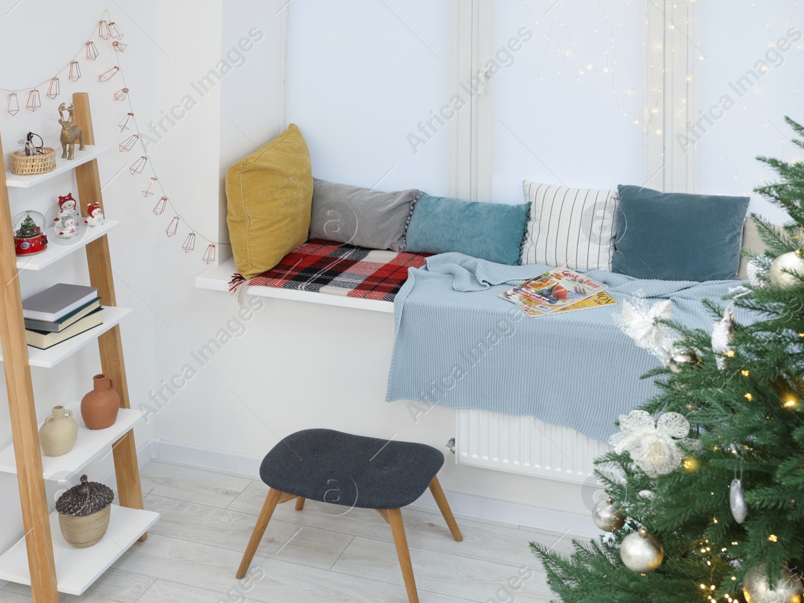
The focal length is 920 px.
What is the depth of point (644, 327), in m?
1.29
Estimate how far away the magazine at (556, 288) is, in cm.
262.7
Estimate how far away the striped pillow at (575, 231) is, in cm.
281.4
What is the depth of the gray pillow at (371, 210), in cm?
298.6
